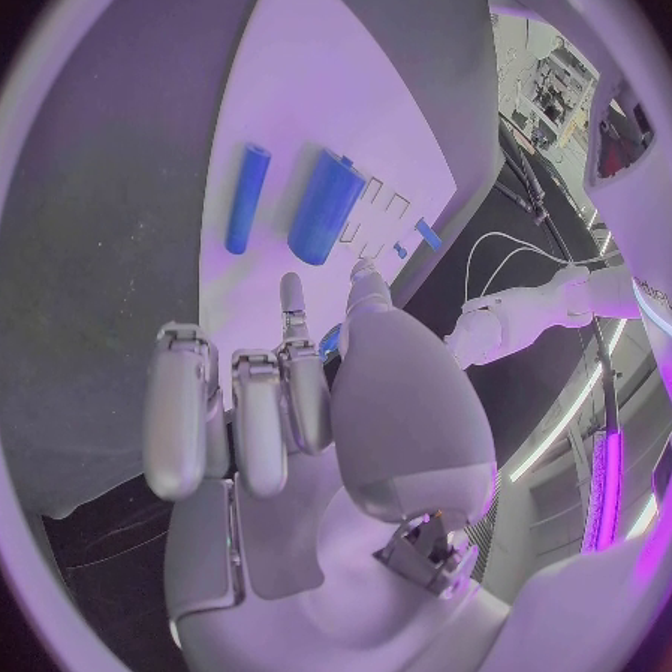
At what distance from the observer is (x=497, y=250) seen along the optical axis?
0.582 metres

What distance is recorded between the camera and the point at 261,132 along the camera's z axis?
0.261ft

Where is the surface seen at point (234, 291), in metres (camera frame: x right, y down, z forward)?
(-0.080, -0.028, 0.147)

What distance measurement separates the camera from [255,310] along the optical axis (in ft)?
0.598

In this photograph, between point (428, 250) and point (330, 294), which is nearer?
point (330, 294)

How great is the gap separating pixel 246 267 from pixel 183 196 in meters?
0.064

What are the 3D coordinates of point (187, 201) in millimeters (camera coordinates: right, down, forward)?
(-80, -57, 82)

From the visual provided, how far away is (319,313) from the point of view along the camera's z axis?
28.4cm

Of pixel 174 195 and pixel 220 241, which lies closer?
pixel 174 195

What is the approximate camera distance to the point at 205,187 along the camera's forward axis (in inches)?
3.28

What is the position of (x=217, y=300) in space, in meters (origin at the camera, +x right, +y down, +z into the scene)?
(-0.092, -0.022, 0.141)

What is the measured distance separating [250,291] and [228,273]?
3.0cm

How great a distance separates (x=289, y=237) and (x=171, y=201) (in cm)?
8.2

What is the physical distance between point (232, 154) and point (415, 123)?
0.158 m

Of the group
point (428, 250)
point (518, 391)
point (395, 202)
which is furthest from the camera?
point (518, 391)

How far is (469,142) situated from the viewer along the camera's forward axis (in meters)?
0.212

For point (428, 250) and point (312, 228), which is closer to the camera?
point (312, 228)

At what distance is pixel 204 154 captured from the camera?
0.237 feet

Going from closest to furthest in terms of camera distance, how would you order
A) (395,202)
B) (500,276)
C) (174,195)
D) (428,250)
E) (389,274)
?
1. (174,195)
2. (395,202)
3. (389,274)
4. (428,250)
5. (500,276)

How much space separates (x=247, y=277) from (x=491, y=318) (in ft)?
1.336

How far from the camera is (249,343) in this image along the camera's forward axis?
0.211 meters

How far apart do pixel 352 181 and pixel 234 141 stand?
0.070 meters

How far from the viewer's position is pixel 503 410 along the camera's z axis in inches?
33.78
